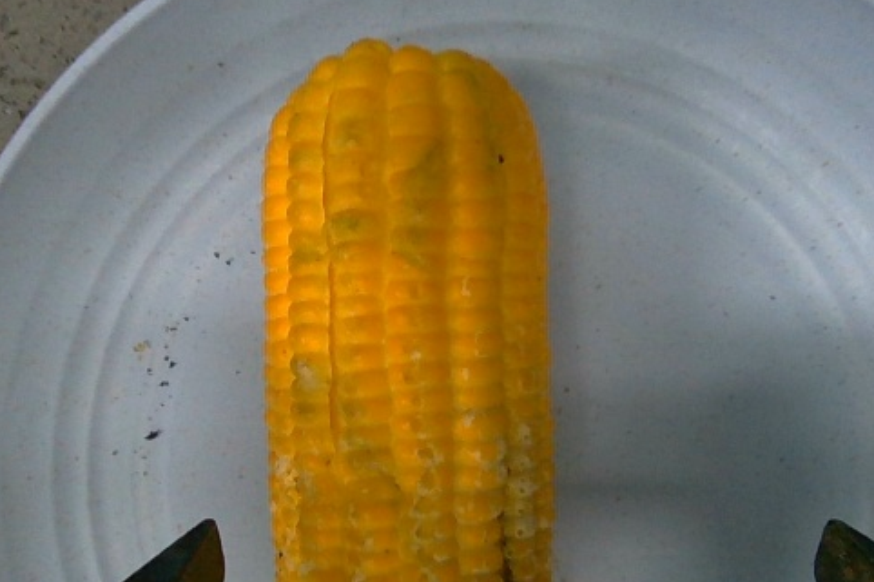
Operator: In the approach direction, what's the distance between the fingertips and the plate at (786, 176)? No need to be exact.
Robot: 7 centimeters or so.
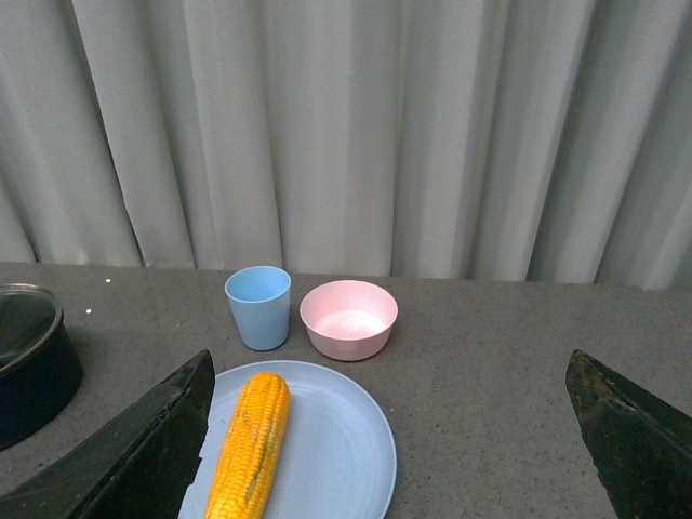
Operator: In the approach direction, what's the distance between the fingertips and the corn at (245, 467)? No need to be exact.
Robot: 14 centimeters or so.
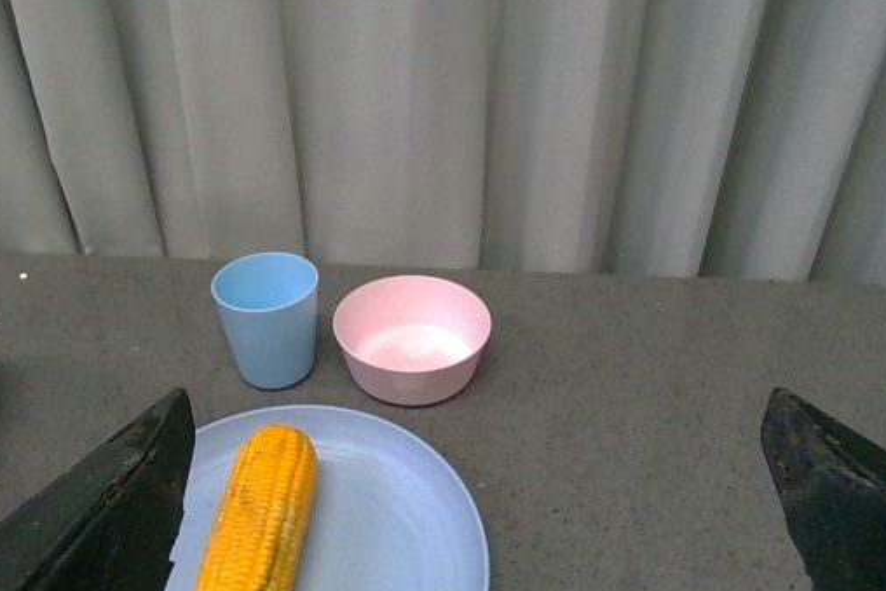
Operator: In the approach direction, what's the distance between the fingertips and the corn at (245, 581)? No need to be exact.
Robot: 14 centimeters or so.
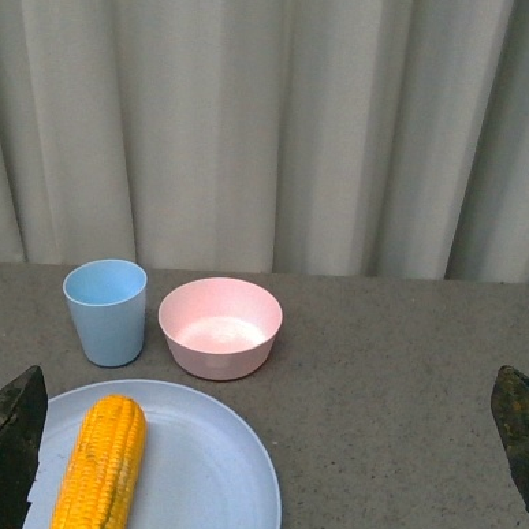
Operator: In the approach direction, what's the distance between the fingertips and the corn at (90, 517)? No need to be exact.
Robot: 14 centimeters or so.
